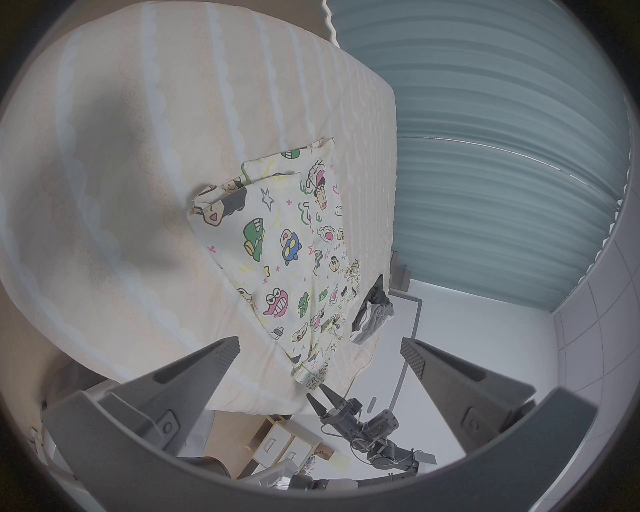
**How far from the surface at 167,222 is the surface at 365,110, in m? Tell me briefly.**
Close to 0.612 m.

**Find out if the surface at 278,332 is farther than 0.6 m from the camera
Write 1 for yes and 0 for no.**
0

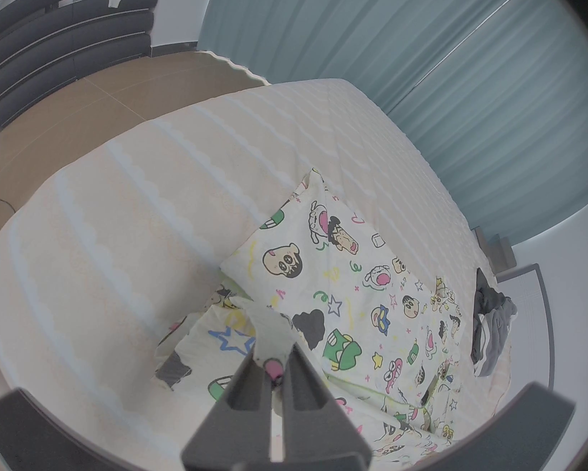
**How far from the surface at 414,263 is the surface at 288,118, in m? Tell me briefly.**
Close to 0.402 m.

**Find out if the surface at 247,295 is farther than 0.3 m from the camera
Write 1 for yes and 0 for no.**
0

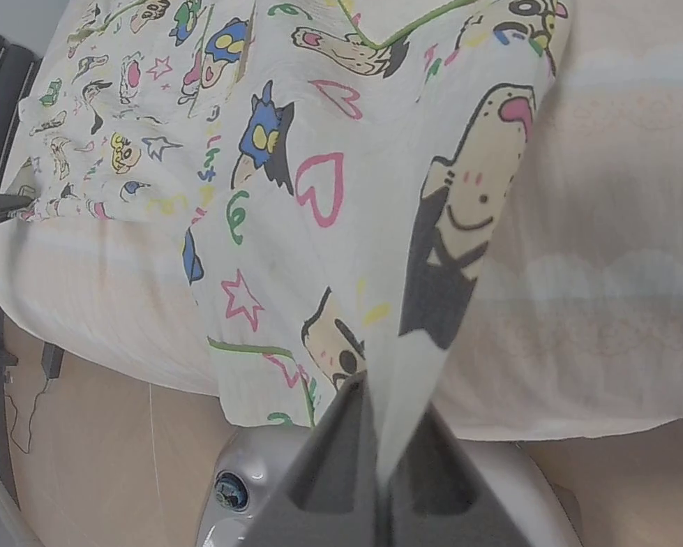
**How far from the surface at 598,323 is the surface at 404,98, in m? Tell me briefly.**
Close to 0.102 m.

**Find out if the surface at 674,416 is farther than 0.06 m from the camera
Write 1 for yes and 0 for no.**
1

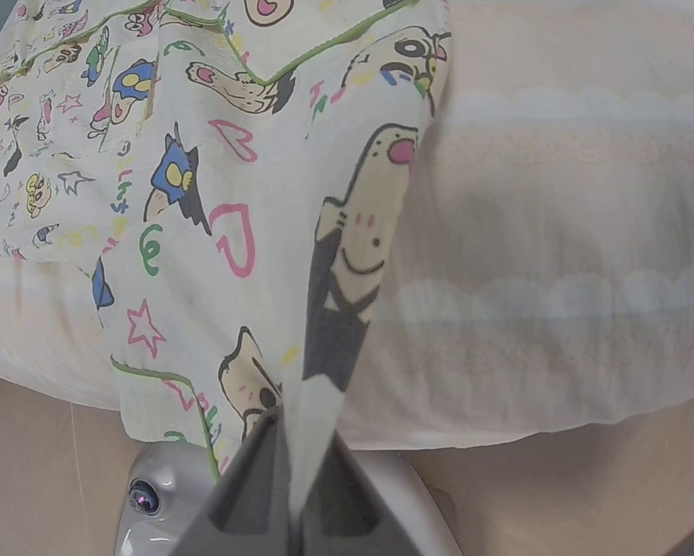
**How far from the surface at 487,29 is the surface at 547,184, in m? Tell me briefly.**
Close to 0.081 m.

**Find out if the surface at 122,480 is farther than 0.4 m from the camera
Write 1 for yes and 0 for no.**
1

